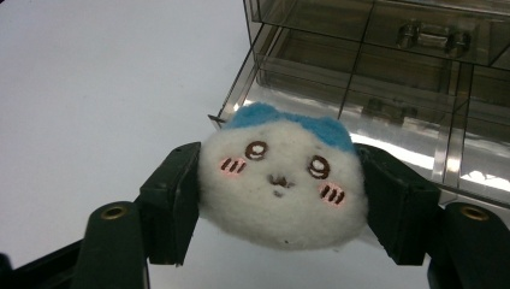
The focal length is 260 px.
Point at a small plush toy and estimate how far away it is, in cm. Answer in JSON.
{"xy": [284, 199], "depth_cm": 6.9}
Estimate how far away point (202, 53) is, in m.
0.284
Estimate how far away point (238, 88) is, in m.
0.182
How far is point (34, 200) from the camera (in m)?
0.224
